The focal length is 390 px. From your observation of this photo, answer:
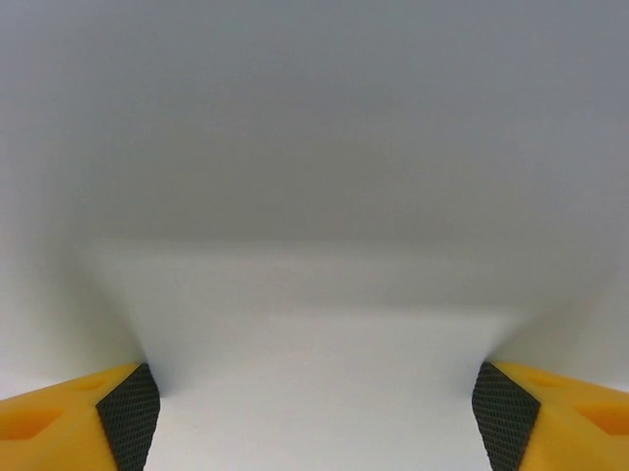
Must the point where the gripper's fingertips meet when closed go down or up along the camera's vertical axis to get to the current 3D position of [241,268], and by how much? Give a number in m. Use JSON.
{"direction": "up", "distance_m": 0.030}

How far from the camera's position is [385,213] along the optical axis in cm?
6.1

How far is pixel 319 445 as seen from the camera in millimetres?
97

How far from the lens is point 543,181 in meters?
0.058

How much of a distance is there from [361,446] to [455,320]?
47 millimetres

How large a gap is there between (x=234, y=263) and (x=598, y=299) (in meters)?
0.067

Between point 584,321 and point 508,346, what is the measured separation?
0.015 m

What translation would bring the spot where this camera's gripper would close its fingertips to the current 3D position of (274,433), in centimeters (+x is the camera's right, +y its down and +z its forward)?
(-1.0, 1.3, 0.2)

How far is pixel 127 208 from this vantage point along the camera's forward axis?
0.061 m

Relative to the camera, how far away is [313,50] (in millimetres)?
48

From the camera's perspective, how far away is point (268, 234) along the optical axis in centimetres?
6.3

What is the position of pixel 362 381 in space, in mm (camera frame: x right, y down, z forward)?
(11, 31, 83)

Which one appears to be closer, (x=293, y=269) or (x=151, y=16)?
(x=151, y=16)

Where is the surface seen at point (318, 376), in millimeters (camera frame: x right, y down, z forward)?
(2, 30, 82)

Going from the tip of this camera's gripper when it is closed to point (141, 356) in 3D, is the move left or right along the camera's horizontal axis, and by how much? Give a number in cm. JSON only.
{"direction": "left", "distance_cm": 3.6}

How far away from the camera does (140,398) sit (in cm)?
8.4

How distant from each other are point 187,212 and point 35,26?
0.030 metres

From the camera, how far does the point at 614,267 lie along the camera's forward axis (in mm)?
67

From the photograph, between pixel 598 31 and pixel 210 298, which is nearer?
pixel 598 31

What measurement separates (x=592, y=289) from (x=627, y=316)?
0.45 inches

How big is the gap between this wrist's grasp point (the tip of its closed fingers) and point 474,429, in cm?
4.0

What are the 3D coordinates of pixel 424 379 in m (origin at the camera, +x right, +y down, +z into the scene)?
(0.025, 0.031, 0.083)

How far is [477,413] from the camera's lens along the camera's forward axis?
92 mm

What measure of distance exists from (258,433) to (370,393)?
0.100 feet
